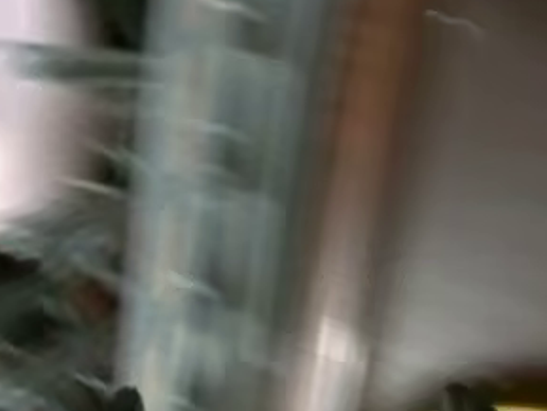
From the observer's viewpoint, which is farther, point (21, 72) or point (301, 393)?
point (301, 393)

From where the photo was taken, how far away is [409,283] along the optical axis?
0.766ft

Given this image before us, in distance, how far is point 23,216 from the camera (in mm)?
212

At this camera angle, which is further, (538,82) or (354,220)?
(354,220)

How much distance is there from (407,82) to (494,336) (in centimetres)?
9.8

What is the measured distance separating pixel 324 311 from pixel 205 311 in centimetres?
7.9

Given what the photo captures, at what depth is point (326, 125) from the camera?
9.22 inches

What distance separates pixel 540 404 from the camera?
0.731ft

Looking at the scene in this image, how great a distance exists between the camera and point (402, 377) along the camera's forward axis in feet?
0.792

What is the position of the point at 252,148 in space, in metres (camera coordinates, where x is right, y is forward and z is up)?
(-0.006, 0.182, 0.017)

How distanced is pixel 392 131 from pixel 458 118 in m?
0.024

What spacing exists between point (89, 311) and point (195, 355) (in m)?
0.122

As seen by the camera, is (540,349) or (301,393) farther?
(301,393)

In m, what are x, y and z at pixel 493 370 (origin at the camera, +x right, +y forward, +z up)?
(0.082, 0.227, -0.062)

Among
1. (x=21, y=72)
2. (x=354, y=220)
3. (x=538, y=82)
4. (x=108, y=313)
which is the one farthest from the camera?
(x=108, y=313)

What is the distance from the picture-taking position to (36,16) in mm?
198

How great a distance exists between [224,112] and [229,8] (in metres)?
0.026

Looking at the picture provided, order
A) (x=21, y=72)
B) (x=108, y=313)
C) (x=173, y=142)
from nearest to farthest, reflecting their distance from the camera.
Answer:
(x=173, y=142) < (x=21, y=72) < (x=108, y=313)

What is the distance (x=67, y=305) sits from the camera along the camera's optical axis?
0.291 m

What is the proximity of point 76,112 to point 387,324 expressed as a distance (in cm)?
13.9

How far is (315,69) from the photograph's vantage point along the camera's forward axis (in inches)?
8.34

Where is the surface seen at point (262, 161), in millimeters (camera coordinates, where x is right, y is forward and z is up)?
(-3, 186, 13)

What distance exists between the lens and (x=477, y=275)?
0.223m
